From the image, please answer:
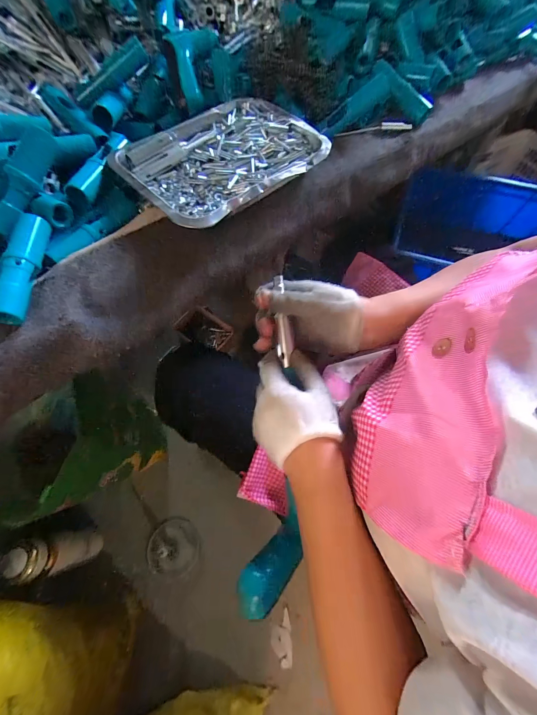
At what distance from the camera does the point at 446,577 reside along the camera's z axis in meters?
0.148

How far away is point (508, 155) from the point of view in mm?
1067

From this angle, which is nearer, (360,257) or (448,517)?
(448,517)

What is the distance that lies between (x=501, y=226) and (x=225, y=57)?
765 millimetres

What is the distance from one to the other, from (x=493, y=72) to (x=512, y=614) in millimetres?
866

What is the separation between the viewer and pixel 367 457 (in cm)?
22.7

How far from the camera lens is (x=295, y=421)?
25.5cm

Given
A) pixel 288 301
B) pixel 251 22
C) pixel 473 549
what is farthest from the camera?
pixel 251 22

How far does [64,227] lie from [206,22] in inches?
19.85

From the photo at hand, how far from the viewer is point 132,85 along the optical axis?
0.460 m

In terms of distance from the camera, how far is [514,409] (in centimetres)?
15.8

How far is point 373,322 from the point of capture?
0.965 feet

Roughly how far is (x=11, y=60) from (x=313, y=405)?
24.96 inches

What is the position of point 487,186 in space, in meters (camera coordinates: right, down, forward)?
(0.529, -0.413, 0.704)

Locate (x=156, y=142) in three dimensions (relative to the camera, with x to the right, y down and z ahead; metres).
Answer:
(-0.143, -0.275, 0.371)

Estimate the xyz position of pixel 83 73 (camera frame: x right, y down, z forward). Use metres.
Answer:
(-0.279, -0.429, 0.440)

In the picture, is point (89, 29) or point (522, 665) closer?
point (522, 665)

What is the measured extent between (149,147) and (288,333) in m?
0.303

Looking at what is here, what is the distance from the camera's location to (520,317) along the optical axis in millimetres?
196

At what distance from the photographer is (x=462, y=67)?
51.2cm

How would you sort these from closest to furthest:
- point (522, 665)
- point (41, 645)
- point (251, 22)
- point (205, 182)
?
point (522, 665), point (205, 182), point (41, 645), point (251, 22)

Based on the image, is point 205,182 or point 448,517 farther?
point 205,182

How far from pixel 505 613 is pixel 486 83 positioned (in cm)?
81.6
